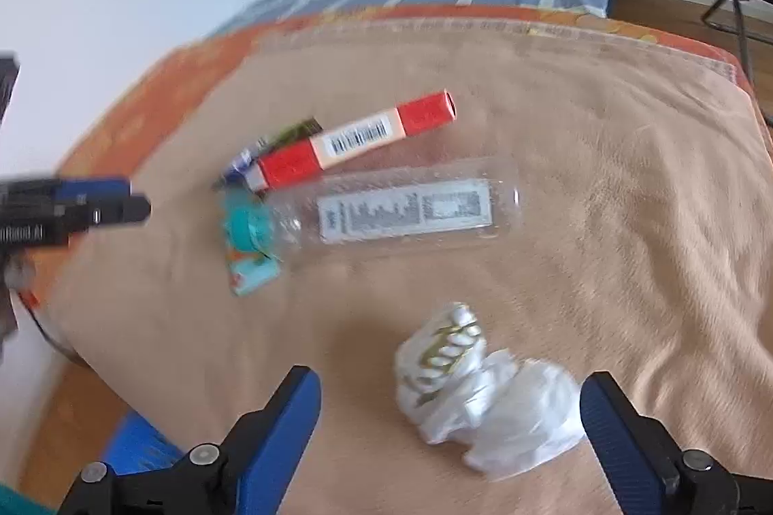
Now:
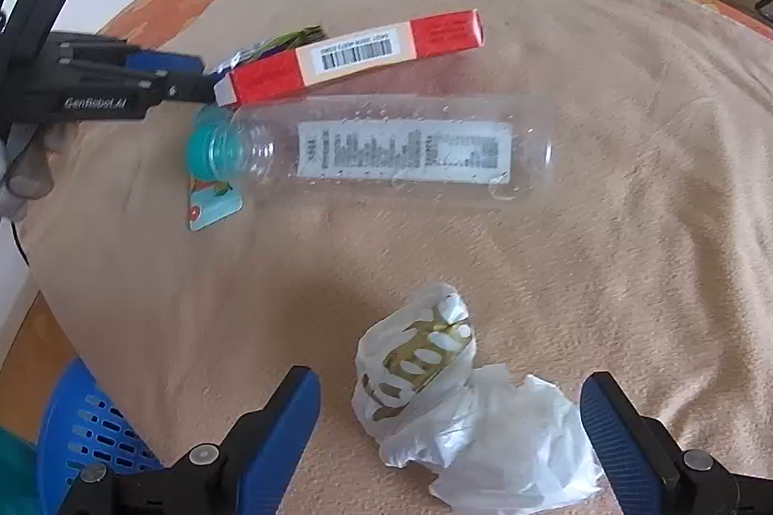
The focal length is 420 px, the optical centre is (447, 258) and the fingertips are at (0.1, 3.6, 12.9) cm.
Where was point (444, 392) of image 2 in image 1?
[465, 375]
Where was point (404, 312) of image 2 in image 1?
[427, 327]
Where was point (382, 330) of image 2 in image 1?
[413, 342]
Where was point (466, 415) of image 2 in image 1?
[483, 387]
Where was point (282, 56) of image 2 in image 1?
[299, 146]
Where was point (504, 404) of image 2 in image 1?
[510, 376]
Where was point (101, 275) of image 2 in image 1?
[155, 340]
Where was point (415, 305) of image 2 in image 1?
[434, 321]
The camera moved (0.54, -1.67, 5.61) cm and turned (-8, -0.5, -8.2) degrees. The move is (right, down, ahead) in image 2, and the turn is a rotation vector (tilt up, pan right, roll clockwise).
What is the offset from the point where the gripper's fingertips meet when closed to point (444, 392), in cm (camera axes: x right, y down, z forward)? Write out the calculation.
In image 1: (465, 375)
Lens distortion: small
With the camera's turn undone = (465, 375) rotated by (8, 0.5, 8.2) degrees = (456, 316)
Shift in y = 316 - 392 = -76 px
Pixels from centre = 316 - 258 = 58 px
Depth = (focal length · move down - pixels from centre · move ahead) / shift = (420 · (-1.67) - 58 · 5.61) / (-76) = (-701.4 - 325.38) / (-76) = -1026.78 / (-76) = 13.5 cm
Right of the camera ≈ -0.1 cm
Down from the camera ≈ 4.5 cm
From the fingertips = (right, down, depth) - fingertips = (-0.1, 4.5, 13.5) - (0.1, 3.6, 12.9) = (-0.2, 0.9, 0.6) cm
Between the fingers? yes
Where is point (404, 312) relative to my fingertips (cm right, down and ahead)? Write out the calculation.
In image 1: (427, 327)
Lens distortion: small
With the camera's turn undone = (427, 327) rotated by (8, 0.5, 8.2) degrees = (426, 265)
Shift in y = 265 - 312 = -47 px
Pixels from centre = 265 - 258 = 7 px
Depth = (focal length · move down - pixels from centre · move ahead) / shift = (420 · (-1.67) - 7 · 5.61) / (-47) = (-701.4 - 39.27) / (-47) = -740.67 / (-47) = 15.8 cm
Right of the camera = (x - centre x) · depth / focal length = (404 - 447) · 15.8 / 420 = -1.6 cm
Down from the camera = (y - centre y) · depth / focal length = (312 - 258) · 15.8 / 420 = 2.0 cm
From the fingertips = (right, down, depth) - fingertips = (-1.6, 2.0, 15.8) - (0.1, 3.6, 12.9) = (-1.7, -1.6, 2.9) cm
Between the fingers? no
